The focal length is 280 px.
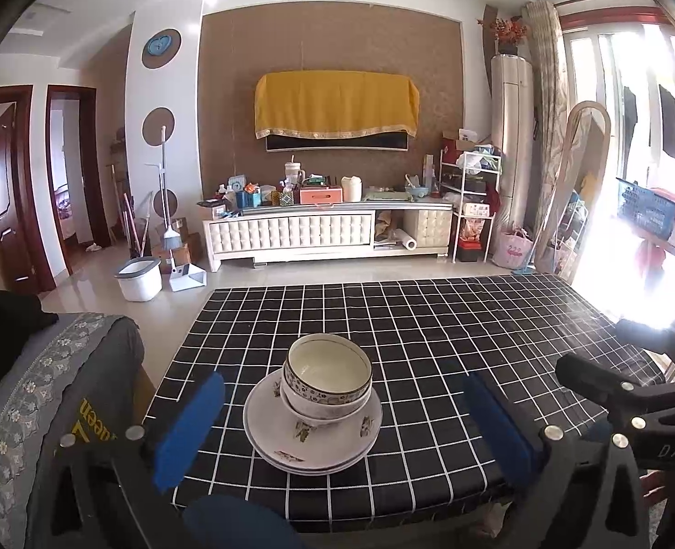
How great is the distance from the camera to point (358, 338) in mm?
561

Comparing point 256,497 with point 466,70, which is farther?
point 466,70

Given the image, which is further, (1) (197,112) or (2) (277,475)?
(1) (197,112)

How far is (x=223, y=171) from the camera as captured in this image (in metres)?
1.971

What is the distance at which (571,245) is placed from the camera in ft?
6.889

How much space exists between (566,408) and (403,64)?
2319 mm

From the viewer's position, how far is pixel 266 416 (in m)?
0.349

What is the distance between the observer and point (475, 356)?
49.3 cm

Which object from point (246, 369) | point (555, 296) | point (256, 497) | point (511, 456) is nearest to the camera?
point (511, 456)

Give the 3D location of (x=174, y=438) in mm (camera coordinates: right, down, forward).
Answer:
(-56, 54, 72)

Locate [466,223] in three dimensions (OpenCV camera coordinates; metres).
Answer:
(0.944, -0.386, 1.905)

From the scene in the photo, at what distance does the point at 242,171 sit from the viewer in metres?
1.987

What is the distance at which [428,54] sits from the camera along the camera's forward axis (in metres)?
1.663

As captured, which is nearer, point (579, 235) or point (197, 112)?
point (197, 112)

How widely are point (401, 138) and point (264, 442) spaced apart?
212.8cm

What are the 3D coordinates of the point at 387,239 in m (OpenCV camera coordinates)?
(0.370, -0.264, 2.078)

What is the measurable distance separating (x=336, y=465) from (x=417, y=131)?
2.256m

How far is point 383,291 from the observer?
29.04 inches

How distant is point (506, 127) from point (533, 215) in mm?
760

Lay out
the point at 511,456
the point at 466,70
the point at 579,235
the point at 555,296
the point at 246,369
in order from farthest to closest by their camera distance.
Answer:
1. the point at 579,235
2. the point at 466,70
3. the point at 555,296
4. the point at 246,369
5. the point at 511,456

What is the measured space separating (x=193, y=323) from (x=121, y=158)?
3241mm

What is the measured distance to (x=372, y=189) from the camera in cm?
192.6

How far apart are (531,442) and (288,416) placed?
357 mm
